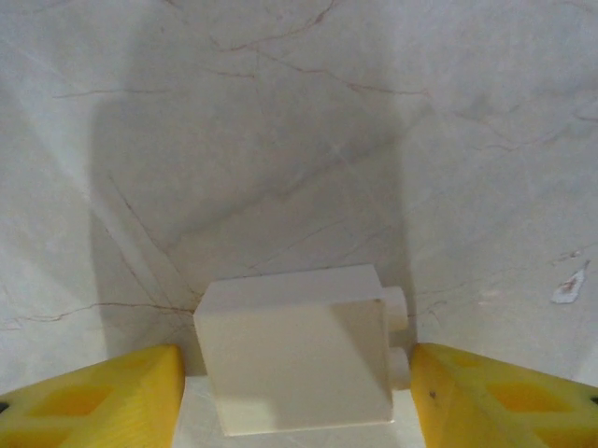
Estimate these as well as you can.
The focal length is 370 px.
Q1. For my lab report, what is the width of the cream brick located at <291, 345>?
A1. about 3.9 cm

